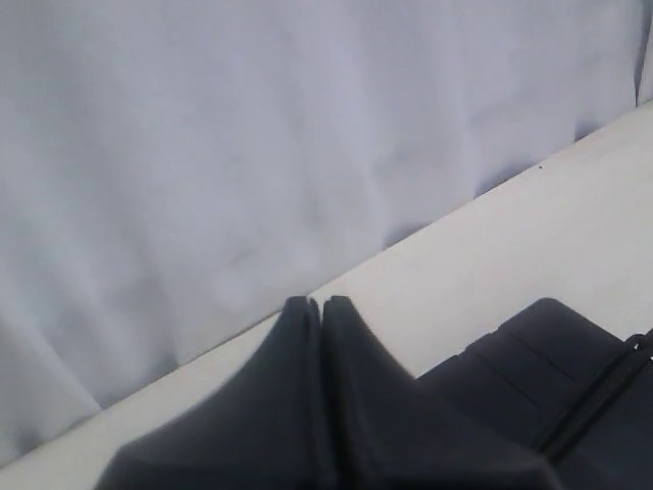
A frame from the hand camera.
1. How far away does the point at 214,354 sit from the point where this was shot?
Approximately 61.2cm.
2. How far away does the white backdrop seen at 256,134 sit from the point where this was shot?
Approximately 53.1cm.
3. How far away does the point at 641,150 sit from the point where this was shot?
Approximately 76.8cm.
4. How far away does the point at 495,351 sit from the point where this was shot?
Approximately 42.6cm.
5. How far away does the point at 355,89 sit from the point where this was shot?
Approximately 57.4cm.
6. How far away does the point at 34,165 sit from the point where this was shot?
Approximately 43.7cm.
